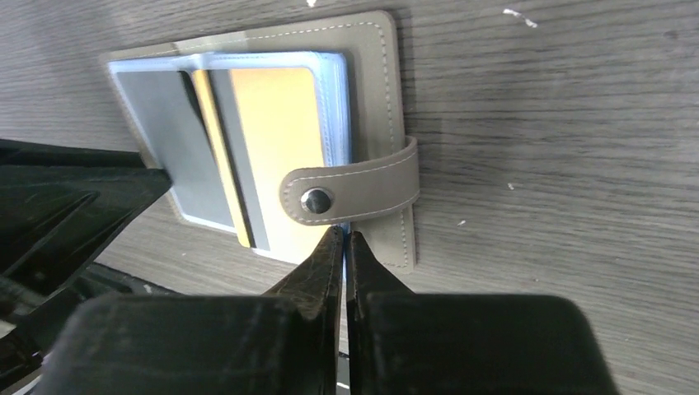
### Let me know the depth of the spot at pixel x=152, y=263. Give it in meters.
Somewhere near 0.289 m.

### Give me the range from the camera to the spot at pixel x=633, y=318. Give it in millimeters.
122 mm from the camera.

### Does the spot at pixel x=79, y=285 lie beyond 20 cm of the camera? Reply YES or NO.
YES

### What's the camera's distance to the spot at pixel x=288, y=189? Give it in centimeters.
11.5 cm or so.

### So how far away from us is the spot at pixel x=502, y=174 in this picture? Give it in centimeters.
Approximately 11.9 cm.

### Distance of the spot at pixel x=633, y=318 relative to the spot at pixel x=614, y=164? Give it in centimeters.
~5.9 cm

